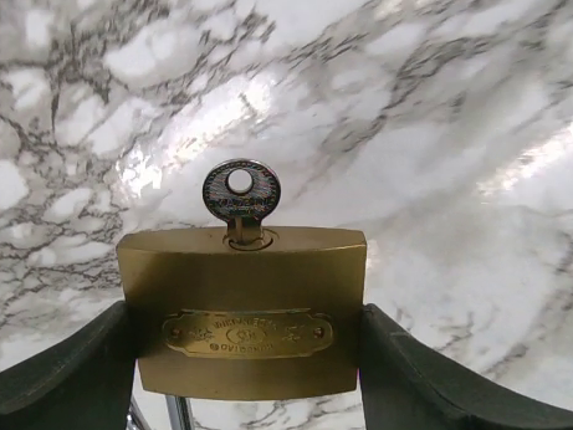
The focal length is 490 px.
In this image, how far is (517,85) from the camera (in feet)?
0.647

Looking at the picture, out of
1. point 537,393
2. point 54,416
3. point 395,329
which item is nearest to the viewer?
point 54,416

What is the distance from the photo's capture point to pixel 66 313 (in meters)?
0.228

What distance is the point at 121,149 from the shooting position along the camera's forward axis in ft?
0.684

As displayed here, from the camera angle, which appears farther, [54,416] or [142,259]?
[142,259]

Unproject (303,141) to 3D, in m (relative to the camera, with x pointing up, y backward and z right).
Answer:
(0.030, -0.205, 0.007)

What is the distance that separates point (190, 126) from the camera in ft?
0.673

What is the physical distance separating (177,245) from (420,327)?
0.454 feet

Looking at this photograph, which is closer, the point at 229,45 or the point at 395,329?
the point at 395,329

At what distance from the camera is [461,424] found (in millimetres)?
64

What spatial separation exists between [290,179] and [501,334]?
0.121 metres

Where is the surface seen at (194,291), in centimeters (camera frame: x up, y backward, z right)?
(-2.0, -12.7, -2.4)

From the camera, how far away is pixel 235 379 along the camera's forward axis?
0.136 m

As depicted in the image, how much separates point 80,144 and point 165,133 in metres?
0.038

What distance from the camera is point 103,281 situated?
0.223 metres

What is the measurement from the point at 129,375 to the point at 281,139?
11.6 cm

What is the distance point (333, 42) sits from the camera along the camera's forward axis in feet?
0.643

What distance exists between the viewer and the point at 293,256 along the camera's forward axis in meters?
0.124

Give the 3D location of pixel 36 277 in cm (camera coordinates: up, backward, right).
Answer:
(-3.0, -22.4, -11.8)

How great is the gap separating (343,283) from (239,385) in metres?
0.043

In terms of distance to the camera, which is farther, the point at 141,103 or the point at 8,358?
the point at 8,358

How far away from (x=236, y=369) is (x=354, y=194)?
101 millimetres

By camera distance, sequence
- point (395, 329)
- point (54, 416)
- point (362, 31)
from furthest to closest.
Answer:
point (362, 31) > point (395, 329) > point (54, 416)
